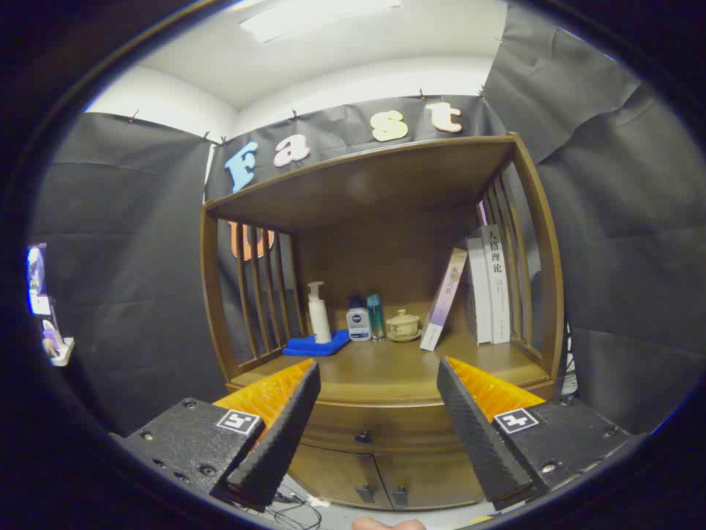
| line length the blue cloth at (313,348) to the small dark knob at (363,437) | 0.30 meters. |
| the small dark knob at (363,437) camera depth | 0.26 meters. |
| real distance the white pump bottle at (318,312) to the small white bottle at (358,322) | 0.11 meters. |
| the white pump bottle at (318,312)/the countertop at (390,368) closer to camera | The countertop. |
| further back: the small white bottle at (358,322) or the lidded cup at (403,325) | The small white bottle. |
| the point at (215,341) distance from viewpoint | 0.38 meters. |
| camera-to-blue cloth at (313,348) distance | 0.54 meters. |
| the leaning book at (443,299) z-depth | 0.44 meters. |
